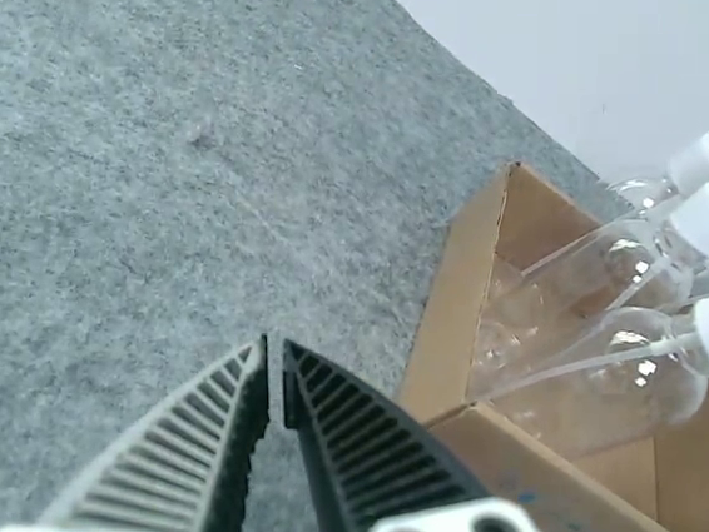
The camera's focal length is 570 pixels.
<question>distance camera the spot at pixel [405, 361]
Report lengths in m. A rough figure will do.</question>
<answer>I'd estimate 0.24 m.</answer>
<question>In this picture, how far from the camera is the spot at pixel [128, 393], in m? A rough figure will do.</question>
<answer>Approximately 0.17 m.</answer>
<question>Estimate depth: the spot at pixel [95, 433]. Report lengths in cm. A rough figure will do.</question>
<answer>That's 16 cm.</answer>
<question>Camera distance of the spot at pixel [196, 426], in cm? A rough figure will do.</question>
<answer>Around 10 cm.</answer>
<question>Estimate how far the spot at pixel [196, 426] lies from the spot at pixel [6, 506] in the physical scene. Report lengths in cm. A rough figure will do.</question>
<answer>I'd say 8 cm.</answer>
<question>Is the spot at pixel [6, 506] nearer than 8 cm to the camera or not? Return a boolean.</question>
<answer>False</answer>
